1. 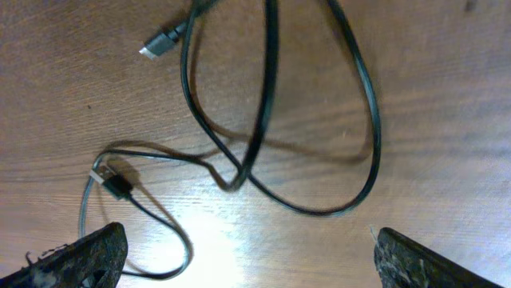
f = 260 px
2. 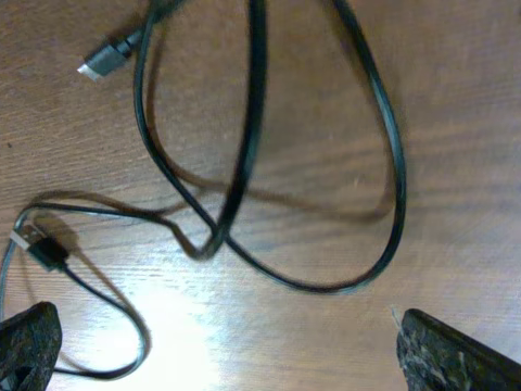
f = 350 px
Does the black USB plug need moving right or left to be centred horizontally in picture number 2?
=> right
